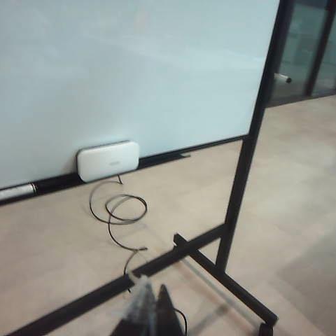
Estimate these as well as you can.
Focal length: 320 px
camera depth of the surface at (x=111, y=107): 60.9 centimetres.
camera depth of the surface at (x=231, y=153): 254.5 centimetres.
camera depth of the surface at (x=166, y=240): 150.0 centimetres.
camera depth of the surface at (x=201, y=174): 214.1 centimetres.
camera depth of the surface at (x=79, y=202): 170.2 centimetres.
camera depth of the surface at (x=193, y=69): 70.0 centimetres.
